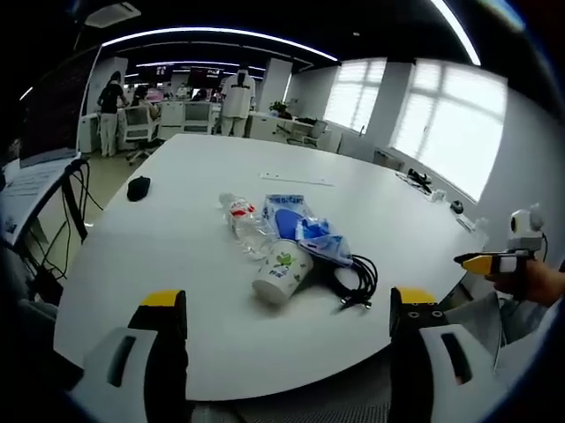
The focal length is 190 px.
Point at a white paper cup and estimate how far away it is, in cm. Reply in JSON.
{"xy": [285, 268], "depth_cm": 24.3}
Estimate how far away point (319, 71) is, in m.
4.744
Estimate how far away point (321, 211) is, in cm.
52.4
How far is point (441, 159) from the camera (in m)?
1.839
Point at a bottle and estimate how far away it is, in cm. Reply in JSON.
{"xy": [253, 233], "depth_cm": 31.3}
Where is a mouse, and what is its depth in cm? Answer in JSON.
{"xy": [138, 187], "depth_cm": 35.0}
